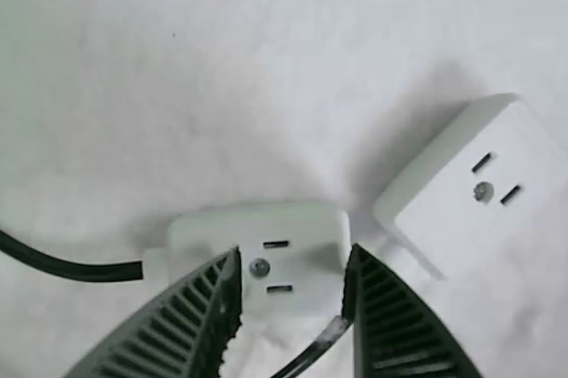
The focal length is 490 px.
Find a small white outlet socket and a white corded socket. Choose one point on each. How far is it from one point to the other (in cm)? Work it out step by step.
Small white outlet socket: at (295, 244), depth ≈ 12.4 cm
White corded socket: at (494, 166), depth ≈ 12.5 cm
Gap across the image ≈ 5.4 cm
Depth gap = 12.5 - 12.4 = 0.1 cm
Total distance = √(gap across the image² + depth gap²) = √(5.4² + 0.1²) = 5.4 cm
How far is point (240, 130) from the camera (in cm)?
13.8
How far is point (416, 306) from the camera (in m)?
0.095
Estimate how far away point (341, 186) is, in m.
0.142
